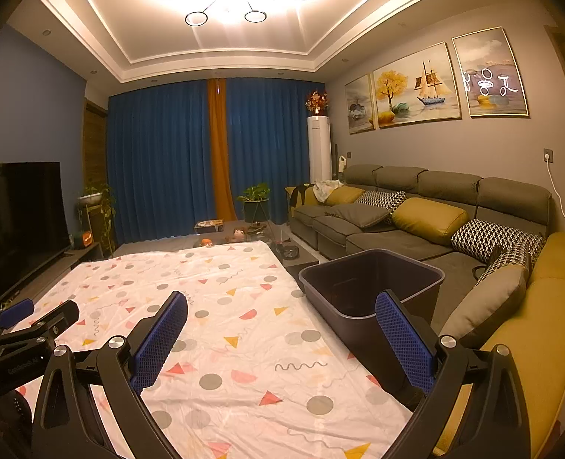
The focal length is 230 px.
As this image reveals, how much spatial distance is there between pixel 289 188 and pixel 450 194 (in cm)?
203.7

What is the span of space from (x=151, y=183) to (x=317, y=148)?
252.2 centimetres

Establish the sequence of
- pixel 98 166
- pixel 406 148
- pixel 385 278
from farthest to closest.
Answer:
pixel 98 166 > pixel 406 148 > pixel 385 278

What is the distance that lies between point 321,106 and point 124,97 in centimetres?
309.6

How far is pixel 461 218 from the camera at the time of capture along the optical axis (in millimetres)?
1236

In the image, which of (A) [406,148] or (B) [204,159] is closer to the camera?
(A) [406,148]

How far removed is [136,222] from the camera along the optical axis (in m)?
2.940

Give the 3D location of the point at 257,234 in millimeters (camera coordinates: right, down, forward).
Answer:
(-124, 26, 1157)

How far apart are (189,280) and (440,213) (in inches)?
63.90

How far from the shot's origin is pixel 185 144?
2955 mm

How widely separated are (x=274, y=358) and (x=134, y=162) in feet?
11.412

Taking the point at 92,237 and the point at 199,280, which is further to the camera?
the point at 92,237

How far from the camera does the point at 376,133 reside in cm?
246.9

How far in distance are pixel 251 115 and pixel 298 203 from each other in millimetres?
1558

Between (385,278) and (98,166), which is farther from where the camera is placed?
(98,166)

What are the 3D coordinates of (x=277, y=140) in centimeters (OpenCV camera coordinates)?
(-7.5, -135.8, 334.1)

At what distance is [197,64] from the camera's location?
7.824 ft

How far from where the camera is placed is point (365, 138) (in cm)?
271.0

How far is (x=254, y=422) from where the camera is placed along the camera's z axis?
18.7 cm

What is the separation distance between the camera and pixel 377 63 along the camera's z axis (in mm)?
2070

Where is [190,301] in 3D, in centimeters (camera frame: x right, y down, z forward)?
(-19.7, 15.3, 44.7)

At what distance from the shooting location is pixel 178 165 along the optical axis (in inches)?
117.73

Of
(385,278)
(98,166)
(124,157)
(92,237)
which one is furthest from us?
(124,157)
